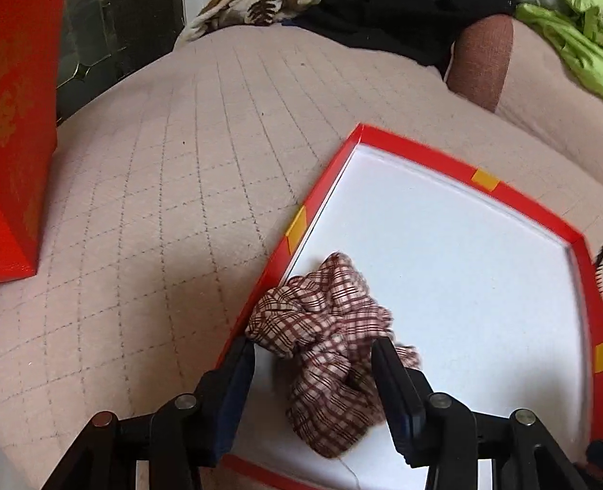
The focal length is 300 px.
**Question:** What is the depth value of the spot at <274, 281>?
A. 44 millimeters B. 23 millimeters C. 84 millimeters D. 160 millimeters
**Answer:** D

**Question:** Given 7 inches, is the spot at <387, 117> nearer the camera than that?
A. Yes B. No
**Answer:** B

